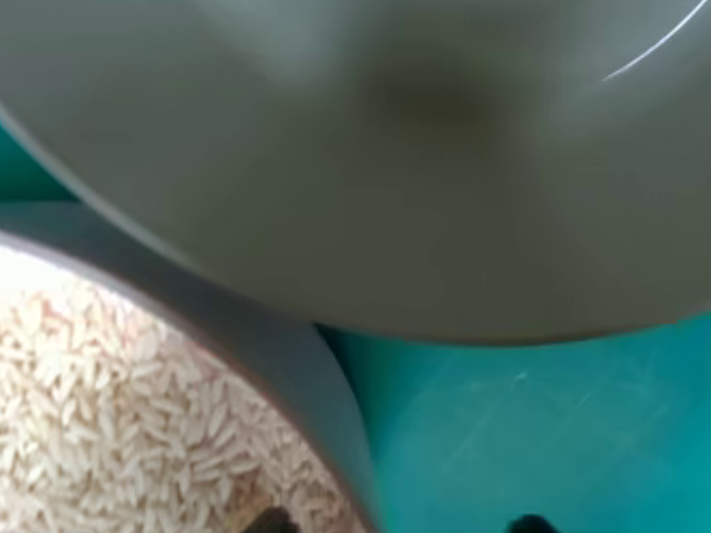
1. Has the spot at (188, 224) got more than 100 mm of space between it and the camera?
No
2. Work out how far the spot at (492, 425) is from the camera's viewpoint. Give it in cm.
13.1 cm
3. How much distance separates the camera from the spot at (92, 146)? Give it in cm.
7.5 cm
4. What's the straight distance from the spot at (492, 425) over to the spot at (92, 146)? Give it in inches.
3.5 in
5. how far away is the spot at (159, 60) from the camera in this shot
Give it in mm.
90 mm
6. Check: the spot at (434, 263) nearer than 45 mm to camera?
No
